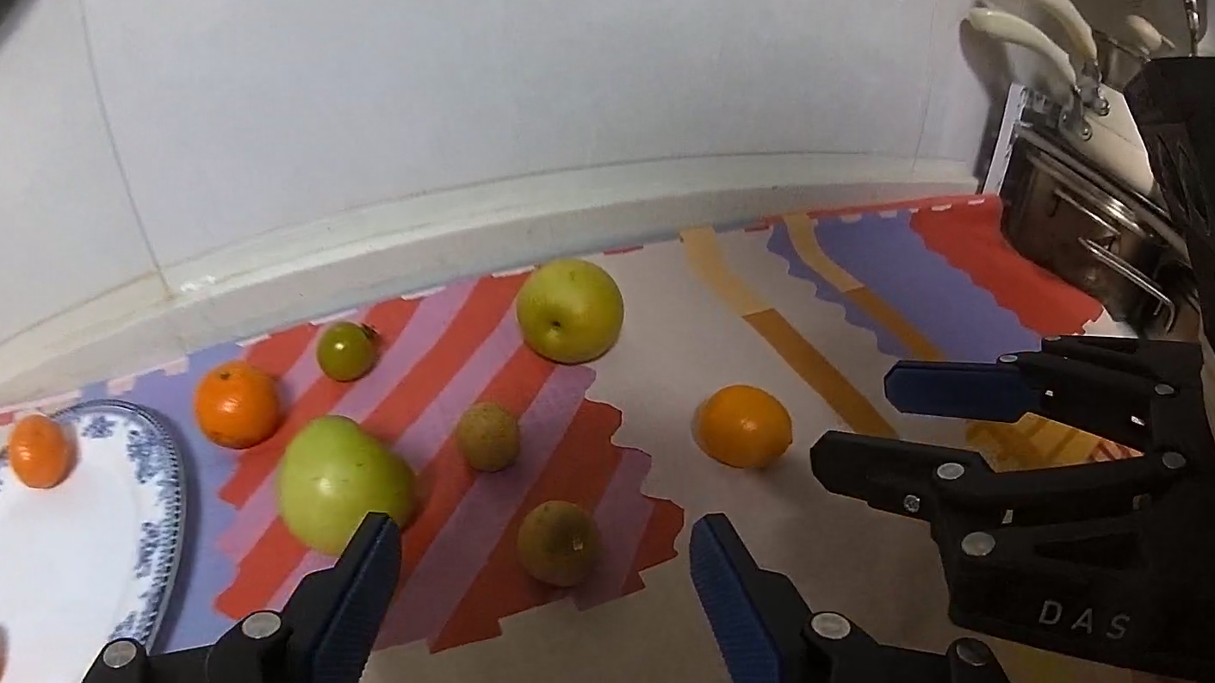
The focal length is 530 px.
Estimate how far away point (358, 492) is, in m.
0.161
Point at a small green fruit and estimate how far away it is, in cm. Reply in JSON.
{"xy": [348, 349], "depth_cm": 24.2}
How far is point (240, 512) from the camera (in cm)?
19.6
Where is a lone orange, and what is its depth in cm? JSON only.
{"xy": [744, 423], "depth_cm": 19.4}
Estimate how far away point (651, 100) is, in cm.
27.4
